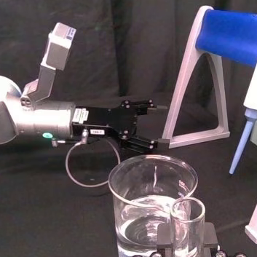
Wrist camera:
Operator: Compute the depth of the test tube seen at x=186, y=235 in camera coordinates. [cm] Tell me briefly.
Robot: 13.0 centimeters or so.
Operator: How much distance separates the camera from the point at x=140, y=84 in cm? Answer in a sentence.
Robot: It's 93.0 centimeters away.
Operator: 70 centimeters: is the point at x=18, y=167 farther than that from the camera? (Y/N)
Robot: N
